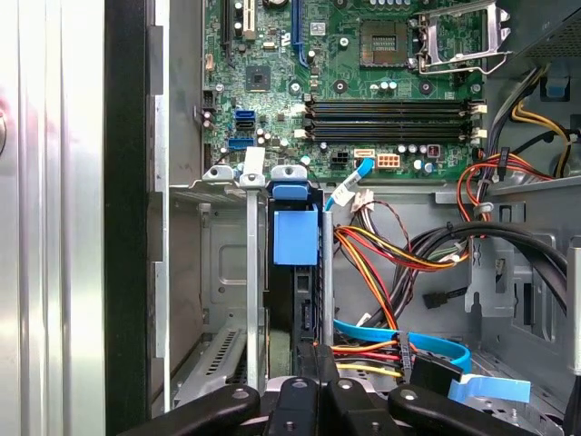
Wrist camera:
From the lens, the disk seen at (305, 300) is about 18 cm away.
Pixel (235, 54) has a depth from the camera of 32 cm.
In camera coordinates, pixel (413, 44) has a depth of 32 cm.
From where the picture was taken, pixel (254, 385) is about 18 cm away.
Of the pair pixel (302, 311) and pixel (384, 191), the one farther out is pixel (384, 191).
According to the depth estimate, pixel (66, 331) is 16 cm from the camera.
